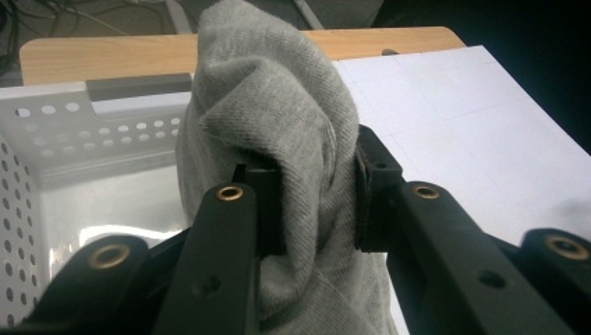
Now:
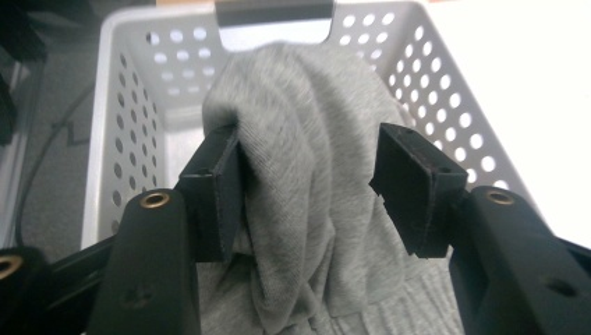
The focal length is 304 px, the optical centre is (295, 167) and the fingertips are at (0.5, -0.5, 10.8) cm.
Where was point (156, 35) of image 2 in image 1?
[26, 110]
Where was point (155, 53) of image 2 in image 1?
[26, 124]
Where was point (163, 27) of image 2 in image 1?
[34, 103]
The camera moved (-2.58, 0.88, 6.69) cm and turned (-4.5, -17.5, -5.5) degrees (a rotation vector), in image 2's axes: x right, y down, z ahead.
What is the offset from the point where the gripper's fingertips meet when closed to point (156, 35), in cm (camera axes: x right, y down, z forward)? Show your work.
Match in image 1: (26, 110)
Lens distortion: small
Corrected for the turn = (26, 110) rotated by (4.5, 17.5, 5.5) degrees = (163, 80)
Parallax in y = 80 - 35 = 45 px
Pixels from centre = 80 - 167 = -87 px
Depth = (focal length * move down - pixels from centre * move ahead) / parallax = (304 * 0.88 - (-87) * 6.69) / 45 = (267.52 - (-582.03)) / 45 = 849.55 / 45 = 18.9 cm
Right of the camera = (x - centre x) * depth / focal length = (156 - 295) * 18.9 / 304 = -8.6 cm
Down from the camera = (y - centre y) * depth / focal length = (35 - 167) * 18.9 / 304 = -8.2 cm
Offset = (right, down, depth) - fingertips = (-8.6, -8.2, 18.9) - (0.5, -0.5, 10.8) = (-9.1, -7.7, 8.1) cm
Is that point where the fingertips would close? no
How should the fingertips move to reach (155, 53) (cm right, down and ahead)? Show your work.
Match in image 1: (26, 124)
Lens distortion: small
Corrected for the turn = (26, 124) rotated by (4.5, 17.5, 5.5) degrees = (162, 92)
Parallax in y = 92 - 53 = 39 px
Pixels from centre = 92 - 167 = -75 px
Depth = (focal length * move down - pixels from centre * move ahead) / parallax = (304 * 0.88 - (-75) * 6.69) / 39 = (267.52 - (-501.75)) / 39 = 769.27 / 39 = 19.7 cm
Right of the camera ~ -9.2 cm
Down from the camera ~ -7.5 cm
Offset = (right, down, depth) - fingertips = (-9.2, -7.5, 19.7) - (0.5, -0.5, 10.8) = (-9.7, -7.0, 8.9) cm
Is that point where the fingertips would close? no
